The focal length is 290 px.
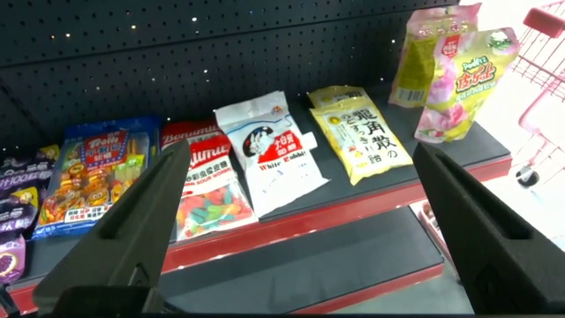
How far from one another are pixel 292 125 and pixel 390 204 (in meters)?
0.227

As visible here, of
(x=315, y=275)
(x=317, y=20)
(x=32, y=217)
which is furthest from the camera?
(x=315, y=275)

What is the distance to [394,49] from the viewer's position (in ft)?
2.146

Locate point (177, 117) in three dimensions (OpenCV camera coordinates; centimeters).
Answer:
(-22.2, -10.4, 61.7)

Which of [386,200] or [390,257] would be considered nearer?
[386,200]

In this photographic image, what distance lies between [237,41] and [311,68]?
0.570 feet

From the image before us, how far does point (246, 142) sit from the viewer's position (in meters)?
0.512

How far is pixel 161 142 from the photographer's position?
1.853 ft

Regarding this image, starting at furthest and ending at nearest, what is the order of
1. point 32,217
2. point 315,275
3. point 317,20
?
point 315,275 > point 317,20 > point 32,217

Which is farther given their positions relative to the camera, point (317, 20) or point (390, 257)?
point (390, 257)

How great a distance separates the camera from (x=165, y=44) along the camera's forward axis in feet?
1.665

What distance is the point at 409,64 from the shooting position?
0.578 metres

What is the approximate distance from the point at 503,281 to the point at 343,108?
0.554 m

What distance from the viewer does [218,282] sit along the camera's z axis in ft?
2.553

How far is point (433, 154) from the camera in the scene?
0.117 meters

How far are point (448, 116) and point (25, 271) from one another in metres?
0.721

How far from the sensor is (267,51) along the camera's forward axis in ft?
1.870

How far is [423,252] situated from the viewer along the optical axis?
0.847 m

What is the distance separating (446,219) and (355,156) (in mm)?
424

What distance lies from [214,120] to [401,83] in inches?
15.92

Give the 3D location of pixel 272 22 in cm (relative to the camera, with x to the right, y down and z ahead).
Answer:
(-1.6, -26.8, 53.3)

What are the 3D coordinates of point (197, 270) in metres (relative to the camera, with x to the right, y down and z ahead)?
(-0.230, 0.285, 0.797)
